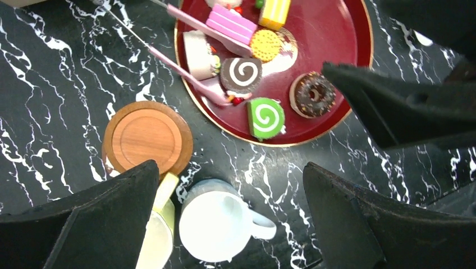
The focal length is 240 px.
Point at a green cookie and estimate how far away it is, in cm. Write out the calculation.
Pixel: (265, 109)
Edges: (263, 97), (269, 137)
Span in pixels = √((269 - 263)² + (137 - 97)²) = 40 px
Actual span ≈ 5.8 cm
Depth = focal length · actual span / span in pixels = 240 · 5.8 / 40 = 34.8 cm
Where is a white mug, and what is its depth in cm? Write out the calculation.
Pixel: (219, 224)
Edges: (186, 198), (243, 248)
Span in pixels = √((243 - 186)² + (248 - 198)²) = 76 px
Actual span ≈ 9.3 cm
Depth = focal length · actual span / span in pixels = 240 · 9.3 / 76 = 29.4 cm
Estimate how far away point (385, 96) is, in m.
0.150
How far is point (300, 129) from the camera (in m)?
0.388
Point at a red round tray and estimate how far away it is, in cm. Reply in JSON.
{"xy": [326, 30], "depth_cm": 38.7}
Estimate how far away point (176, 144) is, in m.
0.322
